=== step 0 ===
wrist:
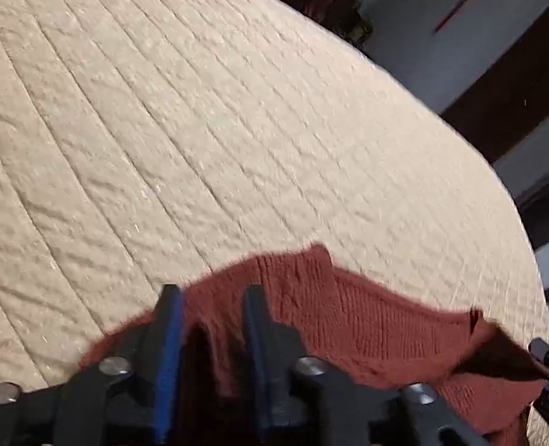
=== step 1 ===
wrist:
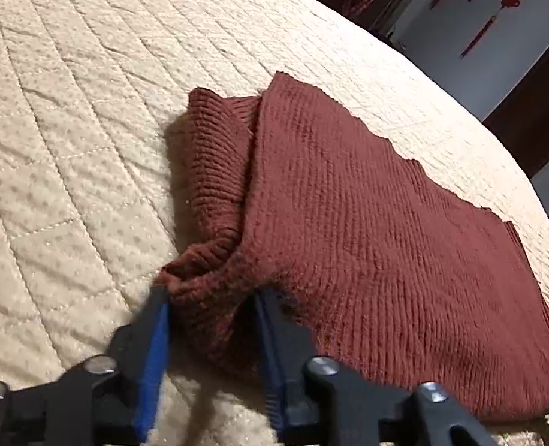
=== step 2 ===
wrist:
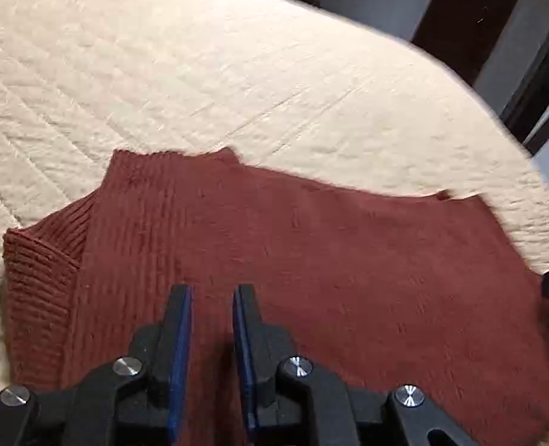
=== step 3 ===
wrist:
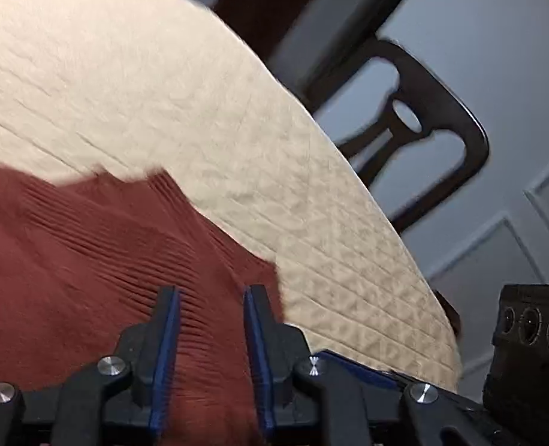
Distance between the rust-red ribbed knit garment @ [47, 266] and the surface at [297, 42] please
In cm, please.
318.3
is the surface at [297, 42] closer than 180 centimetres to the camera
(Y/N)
N
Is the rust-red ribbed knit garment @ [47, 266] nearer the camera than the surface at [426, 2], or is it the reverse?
rust-red ribbed knit garment @ [47, 266]
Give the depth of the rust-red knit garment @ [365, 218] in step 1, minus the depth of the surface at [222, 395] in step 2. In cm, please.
6.4
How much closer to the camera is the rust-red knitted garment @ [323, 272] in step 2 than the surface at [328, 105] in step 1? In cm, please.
6.4
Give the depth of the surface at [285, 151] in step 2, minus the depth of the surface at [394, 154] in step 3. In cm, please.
-52.5
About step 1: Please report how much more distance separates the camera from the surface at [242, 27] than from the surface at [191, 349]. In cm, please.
17.0
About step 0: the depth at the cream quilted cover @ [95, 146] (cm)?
16.1
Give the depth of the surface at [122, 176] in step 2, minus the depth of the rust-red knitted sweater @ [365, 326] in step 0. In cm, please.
-2.7
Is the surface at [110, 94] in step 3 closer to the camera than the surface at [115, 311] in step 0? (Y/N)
N
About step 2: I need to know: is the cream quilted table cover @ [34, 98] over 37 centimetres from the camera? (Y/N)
N
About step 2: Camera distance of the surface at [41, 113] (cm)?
19.2
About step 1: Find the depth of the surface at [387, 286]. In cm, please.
16.0
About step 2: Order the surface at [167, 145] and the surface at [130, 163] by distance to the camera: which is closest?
surface at [130, 163]
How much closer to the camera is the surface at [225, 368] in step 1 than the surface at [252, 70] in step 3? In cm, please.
42.3
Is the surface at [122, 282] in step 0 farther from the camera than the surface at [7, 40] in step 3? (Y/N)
N
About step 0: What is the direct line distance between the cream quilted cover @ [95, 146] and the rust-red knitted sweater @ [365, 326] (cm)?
17.0
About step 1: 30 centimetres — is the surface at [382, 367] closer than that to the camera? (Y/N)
Y
